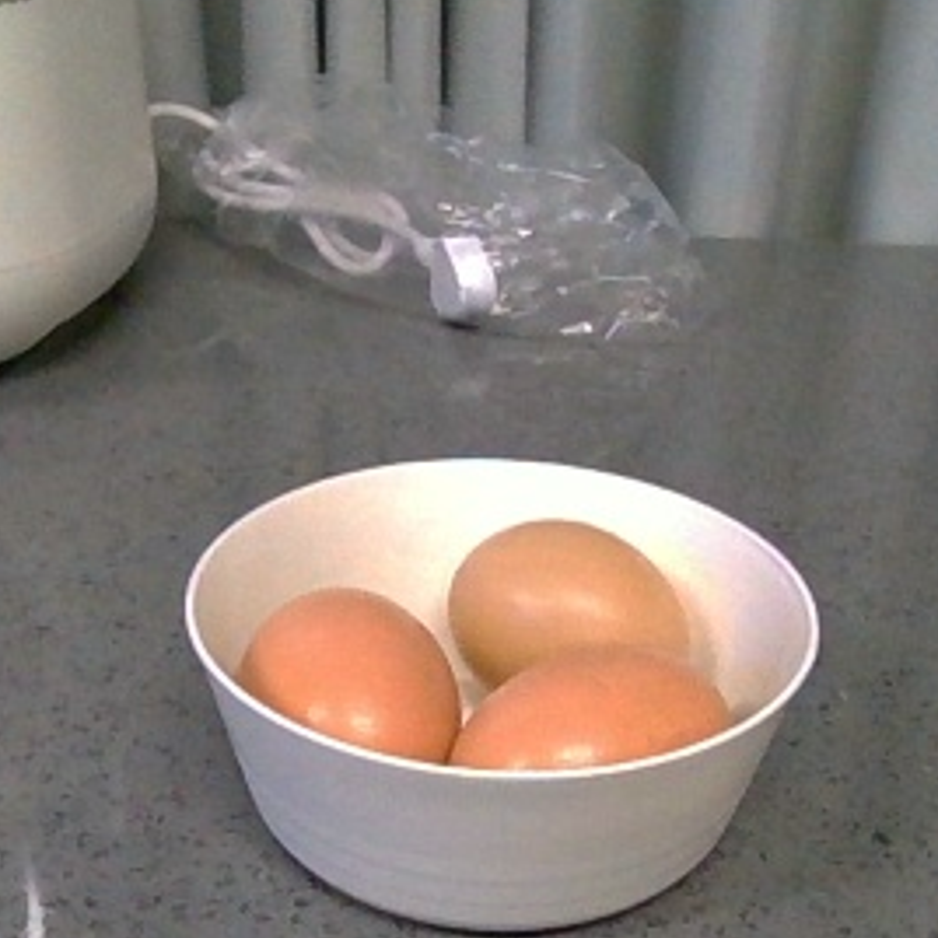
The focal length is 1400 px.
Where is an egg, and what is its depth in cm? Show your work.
Location: (341, 659)
Edge pixels: (264, 621), (461, 720)
Span in pixels = sqrt((461 - 264)^2 + (720 - 621)^2) = 220 px
Actual span ≈ 4.3 cm
Distance from the camera = focal length * actual span / span in pixels = 1400 * 4.3 / 220 = 27.4 cm
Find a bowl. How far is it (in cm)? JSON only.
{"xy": [442, 845], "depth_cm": 23.2}
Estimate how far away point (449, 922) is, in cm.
24.9
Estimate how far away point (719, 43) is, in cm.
64.1
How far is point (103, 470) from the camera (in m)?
0.424
